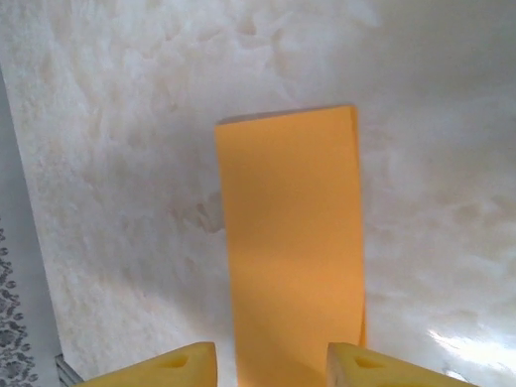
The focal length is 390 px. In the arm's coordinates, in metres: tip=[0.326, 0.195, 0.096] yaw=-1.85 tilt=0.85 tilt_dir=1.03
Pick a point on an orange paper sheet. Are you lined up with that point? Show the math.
Orange paper sheet: at (288, 166)
Going straight down, the gripper lands at: (436, 267)
Gap right in the picture ≈ -0.078 m
Gap up in the picture ≈ 0.032 m
Picture right, in the arm's axes = (cos(yaw), sin(yaw)) = (cos(-1.85), sin(-1.85)) = (-0.276, -0.961)
Picture up, in the arm's axes = (-sin(yaw), cos(yaw)) = (0.961, -0.276)
Move = gap right * picture right + gap up * picture up = -0.078 * (-0.276, -0.961) + 0.032 * (0.961, -0.276) = (0.052, 0.066) m
Target = tip + move = (0.326, 0.195) + (0.052, 0.066) = (0.378, 0.261) m
Distance to move = sqrt(0.052^2 + 0.066^2) = 0.084 m
Lined up (within 0.02 m)? 0.084 >= 0.02, so no
